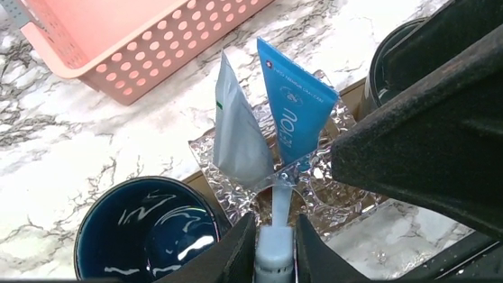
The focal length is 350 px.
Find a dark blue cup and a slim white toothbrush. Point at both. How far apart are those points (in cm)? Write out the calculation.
Dark blue cup: pixel (149, 232), depth ≈ 28.3 cm
Slim white toothbrush: pixel (272, 268), depth ≈ 11.8 cm
Offset across the image ≈ 10.9 cm
Depth offset = 28.3 - 11.8 = 16.5 cm
Total distance = √(offset across the image² + depth offset²) = √(10.9² + 16.5²) = 19.8 cm
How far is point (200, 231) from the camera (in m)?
0.29
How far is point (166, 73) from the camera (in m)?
0.34
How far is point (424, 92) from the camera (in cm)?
6.9
